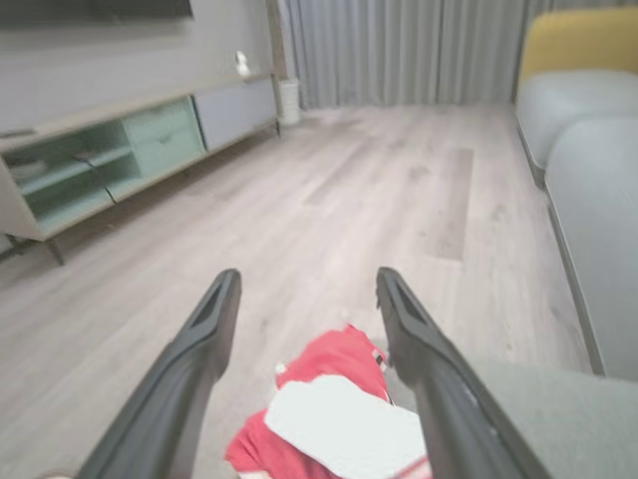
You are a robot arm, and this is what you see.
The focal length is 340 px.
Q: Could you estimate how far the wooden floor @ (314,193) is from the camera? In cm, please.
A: 175.0
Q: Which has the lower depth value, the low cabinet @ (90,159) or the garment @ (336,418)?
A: garment
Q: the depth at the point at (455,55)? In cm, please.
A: 310.8
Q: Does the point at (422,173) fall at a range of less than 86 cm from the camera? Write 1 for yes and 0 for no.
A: 0
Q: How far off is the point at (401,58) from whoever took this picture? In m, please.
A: 3.286
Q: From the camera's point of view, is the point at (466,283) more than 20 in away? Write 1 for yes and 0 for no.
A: 1
